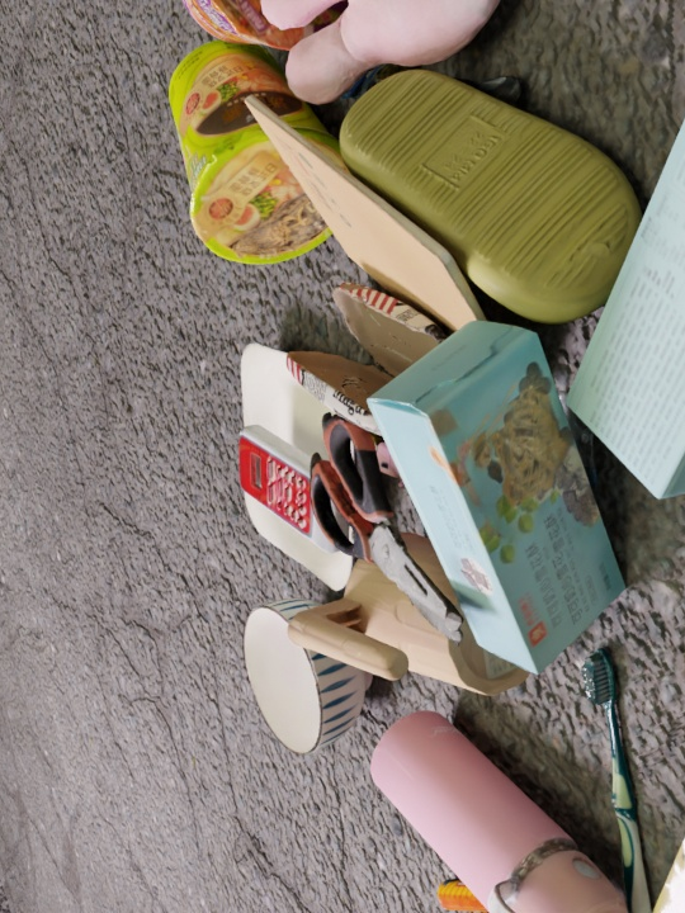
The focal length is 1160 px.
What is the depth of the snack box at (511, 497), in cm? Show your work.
Edge pixels: (442, 341), (574, 640)
True size ≈ 16.6 cm
Apparent size = √((574 - 442)² + (640 - 341)²) = 327 px
Depth = focal length × true size / apparent size = 1160 × 16.6 / 327 = 58.9 cm
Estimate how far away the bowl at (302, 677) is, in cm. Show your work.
Edge pixels: (251, 611), (344, 733)
True size ≈ 11.6 cm
Apparent size = √((344 - 251)² + (733 - 611)²) = 153 px
Depth = focal length × true size / apparent size = 1160 × 11.6 / 153 = 87.9 cm
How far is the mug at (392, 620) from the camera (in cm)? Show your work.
Edge pixels: (405, 534), (518, 686)
True size ≈ 11.3 cm
Apparent size = √((518 - 405)² + (686 - 534)²) = 189 px
Depth = focal length × true size / apparent size = 1160 × 11.3 / 189 = 69.4 cm
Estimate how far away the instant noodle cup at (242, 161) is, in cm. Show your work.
Edge pixels: (255, 46), (255, 264)
True size ≈ 14.6 cm
Apparent size = 264 - 46 = 218 px
Depth = focal length × true size / apparent size = 1160 × 14.6 / 218 = 77.7 cm
